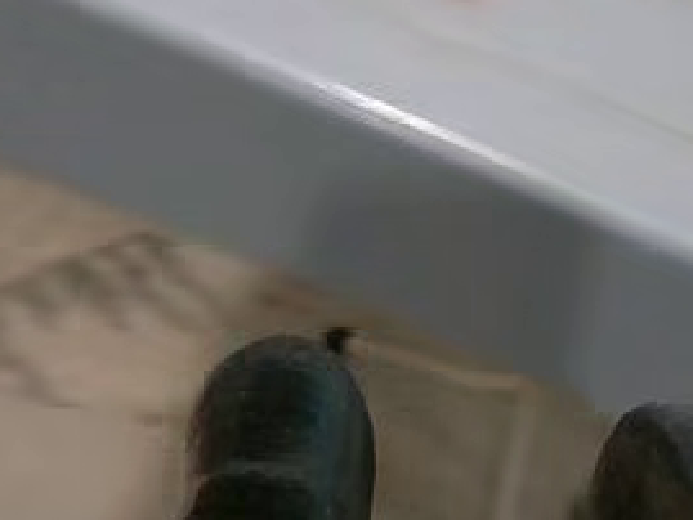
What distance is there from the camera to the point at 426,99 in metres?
0.18

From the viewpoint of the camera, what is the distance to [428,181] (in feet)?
0.59

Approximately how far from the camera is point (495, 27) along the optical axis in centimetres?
19.9

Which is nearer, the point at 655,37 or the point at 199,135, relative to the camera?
the point at 199,135

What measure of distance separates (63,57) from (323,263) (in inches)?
2.23

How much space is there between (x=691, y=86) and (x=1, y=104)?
12.9 centimetres

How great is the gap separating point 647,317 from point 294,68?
7.5cm

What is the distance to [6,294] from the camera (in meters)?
1.02

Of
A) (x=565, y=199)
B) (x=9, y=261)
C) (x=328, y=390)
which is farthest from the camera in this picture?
(x=9, y=261)

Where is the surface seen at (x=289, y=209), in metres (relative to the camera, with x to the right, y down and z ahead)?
(-0.010, -0.009, 0.191)

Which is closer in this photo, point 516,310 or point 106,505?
point 516,310

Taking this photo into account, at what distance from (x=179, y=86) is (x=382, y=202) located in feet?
0.13

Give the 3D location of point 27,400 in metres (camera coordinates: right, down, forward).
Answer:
(-0.281, 0.126, 0.940)

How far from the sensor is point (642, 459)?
0.289ft

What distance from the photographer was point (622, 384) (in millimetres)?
194

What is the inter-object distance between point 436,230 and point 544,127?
26 millimetres

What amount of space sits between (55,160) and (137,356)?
2.721ft

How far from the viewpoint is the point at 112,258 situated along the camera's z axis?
3.574 ft

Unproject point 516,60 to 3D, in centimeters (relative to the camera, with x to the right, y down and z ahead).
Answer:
(3.1, -3.6, 19.2)

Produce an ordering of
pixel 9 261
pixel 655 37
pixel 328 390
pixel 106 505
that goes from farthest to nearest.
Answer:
pixel 9 261, pixel 106 505, pixel 655 37, pixel 328 390

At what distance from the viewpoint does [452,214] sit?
18.3 cm

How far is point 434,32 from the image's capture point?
0.19 metres

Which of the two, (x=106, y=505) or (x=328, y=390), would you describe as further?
(x=106, y=505)
